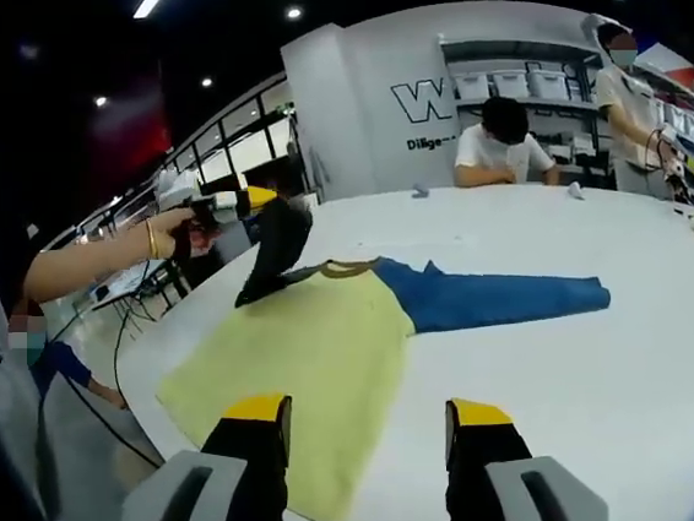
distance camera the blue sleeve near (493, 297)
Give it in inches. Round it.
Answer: 13
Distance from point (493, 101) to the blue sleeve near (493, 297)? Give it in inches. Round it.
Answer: 40
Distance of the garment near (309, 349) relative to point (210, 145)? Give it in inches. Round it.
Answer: 201
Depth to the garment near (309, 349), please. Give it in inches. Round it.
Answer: 13
